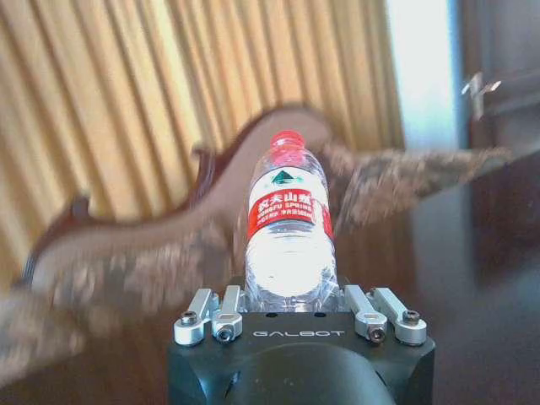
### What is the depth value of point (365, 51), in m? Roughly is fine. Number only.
2.29

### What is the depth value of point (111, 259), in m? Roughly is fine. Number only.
1.17

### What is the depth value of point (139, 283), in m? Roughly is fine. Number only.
1.15

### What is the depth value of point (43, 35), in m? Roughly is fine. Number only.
1.52

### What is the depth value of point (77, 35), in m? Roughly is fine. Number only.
1.57

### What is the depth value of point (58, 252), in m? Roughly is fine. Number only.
1.21

